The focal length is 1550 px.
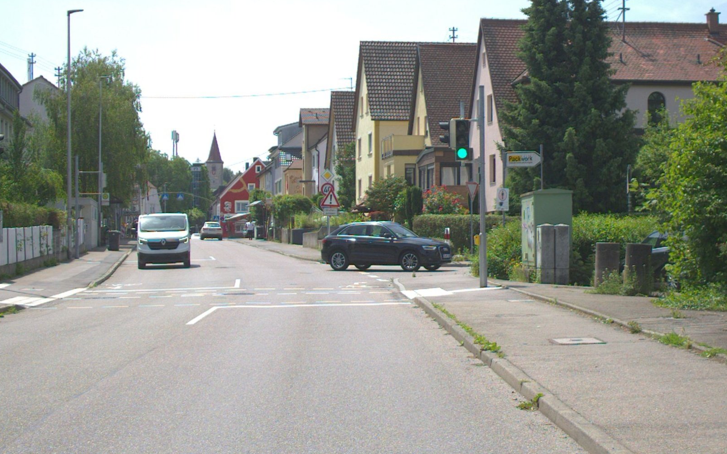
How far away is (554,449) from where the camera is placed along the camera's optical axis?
10033mm

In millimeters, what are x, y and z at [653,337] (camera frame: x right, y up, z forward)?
(3290, -1243, 17653)

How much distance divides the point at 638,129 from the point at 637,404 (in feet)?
157

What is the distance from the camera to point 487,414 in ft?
38.9

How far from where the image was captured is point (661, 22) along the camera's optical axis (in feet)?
246

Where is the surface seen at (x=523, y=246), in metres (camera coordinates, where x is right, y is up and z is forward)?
(4.12, -0.49, 40.22)

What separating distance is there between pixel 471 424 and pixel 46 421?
3156 mm

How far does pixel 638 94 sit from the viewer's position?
188 feet

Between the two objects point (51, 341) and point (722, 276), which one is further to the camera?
point (722, 276)

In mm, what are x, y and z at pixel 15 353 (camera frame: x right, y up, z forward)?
(-4073, -1477, 18213)

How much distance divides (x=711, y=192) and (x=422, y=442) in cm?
1264

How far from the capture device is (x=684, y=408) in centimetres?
1121

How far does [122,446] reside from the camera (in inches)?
405

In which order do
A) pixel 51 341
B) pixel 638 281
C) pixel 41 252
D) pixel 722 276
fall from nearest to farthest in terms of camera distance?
pixel 51 341 → pixel 722 276 → pixel 638 281 → pixel 41 252

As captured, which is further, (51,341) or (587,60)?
(587,60)

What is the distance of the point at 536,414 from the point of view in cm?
1187

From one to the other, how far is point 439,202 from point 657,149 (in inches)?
379

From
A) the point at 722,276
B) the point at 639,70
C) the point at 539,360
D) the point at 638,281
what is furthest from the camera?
the point at 639,70

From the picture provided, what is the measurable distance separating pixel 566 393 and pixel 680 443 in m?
2.95

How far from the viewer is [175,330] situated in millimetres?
22266

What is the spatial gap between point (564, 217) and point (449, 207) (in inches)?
1186

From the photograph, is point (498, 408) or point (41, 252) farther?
point (41, 252)

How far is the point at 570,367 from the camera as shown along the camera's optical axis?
47.5ft
